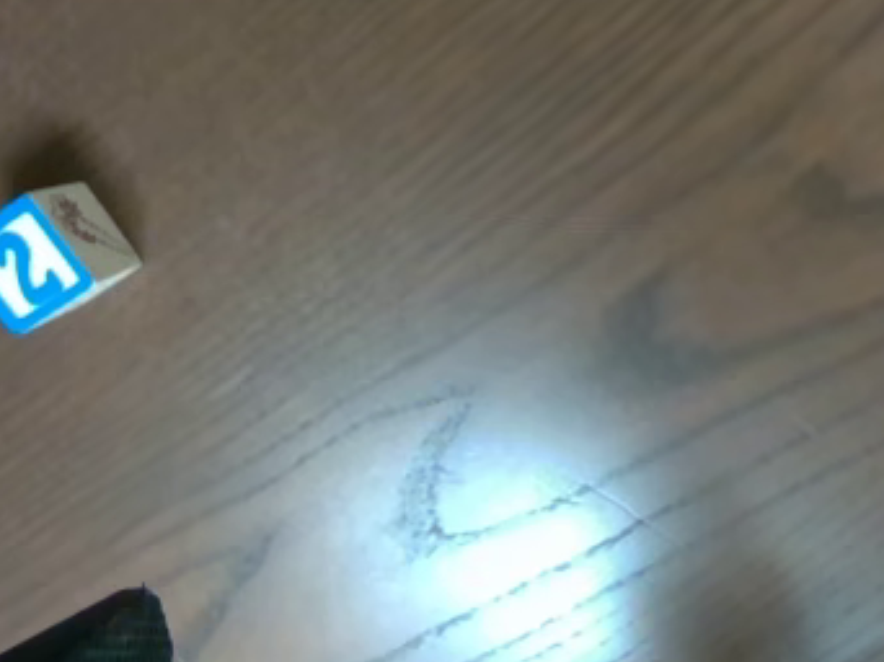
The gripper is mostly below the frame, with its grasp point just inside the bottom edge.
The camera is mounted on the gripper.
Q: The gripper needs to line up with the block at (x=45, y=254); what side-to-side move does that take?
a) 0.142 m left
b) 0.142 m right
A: a)
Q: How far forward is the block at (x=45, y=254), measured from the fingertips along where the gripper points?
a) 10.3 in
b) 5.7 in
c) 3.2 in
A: b)
